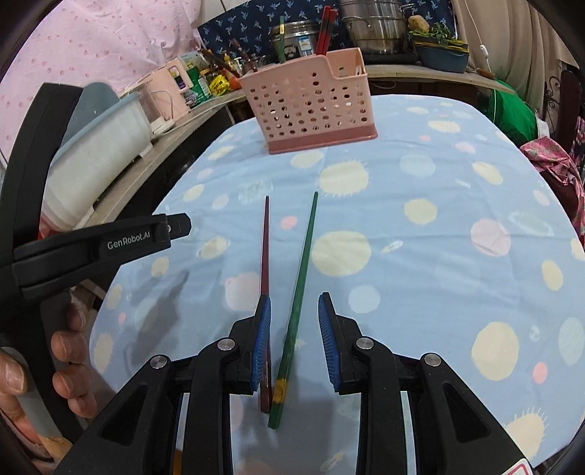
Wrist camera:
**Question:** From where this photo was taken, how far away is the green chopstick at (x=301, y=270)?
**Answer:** Around 20.2 centimeters

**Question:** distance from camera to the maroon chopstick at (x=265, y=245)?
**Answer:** Around 23.4 centimeters

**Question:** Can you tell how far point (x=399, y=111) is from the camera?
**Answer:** Around 36.2 centimeters

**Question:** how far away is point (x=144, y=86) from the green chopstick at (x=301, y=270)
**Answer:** Around 82.2 centimeters

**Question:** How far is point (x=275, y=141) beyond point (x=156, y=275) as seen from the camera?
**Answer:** Around 9.0 centimeters

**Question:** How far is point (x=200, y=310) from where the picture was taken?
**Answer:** Around 20.7 centimeters

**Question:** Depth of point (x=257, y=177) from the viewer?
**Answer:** Around 32.7 centimeters

